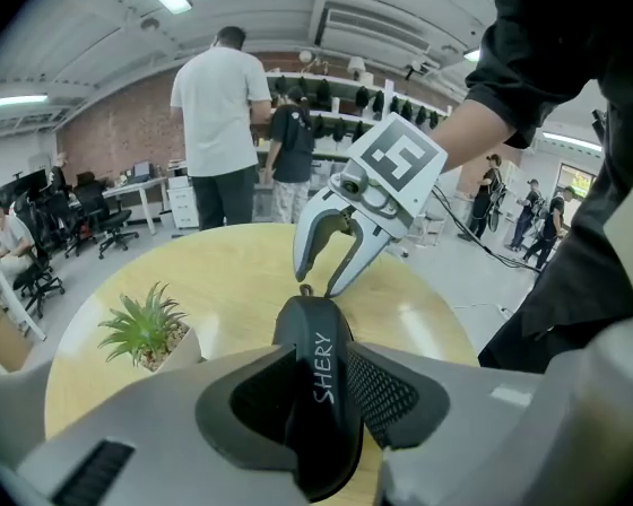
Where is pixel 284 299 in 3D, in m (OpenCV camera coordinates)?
(-0.042, 0.061, 0.217)

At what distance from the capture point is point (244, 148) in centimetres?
78.5

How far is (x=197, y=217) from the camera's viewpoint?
2.16 m

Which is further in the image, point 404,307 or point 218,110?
point 218,110

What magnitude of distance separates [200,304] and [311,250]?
0.16 meters

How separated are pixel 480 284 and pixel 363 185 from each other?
2.40 metres

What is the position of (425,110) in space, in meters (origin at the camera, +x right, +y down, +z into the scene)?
(1.415, -1.901, 1.626)

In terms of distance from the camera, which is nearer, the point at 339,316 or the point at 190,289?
the point at 339,316

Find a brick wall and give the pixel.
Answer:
[107, 130]

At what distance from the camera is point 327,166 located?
1819mm

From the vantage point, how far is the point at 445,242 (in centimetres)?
233.7

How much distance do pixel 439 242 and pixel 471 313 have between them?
55.66 inches

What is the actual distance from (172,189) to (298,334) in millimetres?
2838

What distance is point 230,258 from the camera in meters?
0.29

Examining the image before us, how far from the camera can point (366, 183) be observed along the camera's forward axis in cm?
15.8

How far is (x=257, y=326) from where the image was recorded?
178 millimetres

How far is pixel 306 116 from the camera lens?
3.675 feet

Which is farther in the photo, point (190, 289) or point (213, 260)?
point (213, 260)

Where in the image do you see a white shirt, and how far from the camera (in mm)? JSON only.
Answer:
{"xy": [219, 124], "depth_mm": 678}
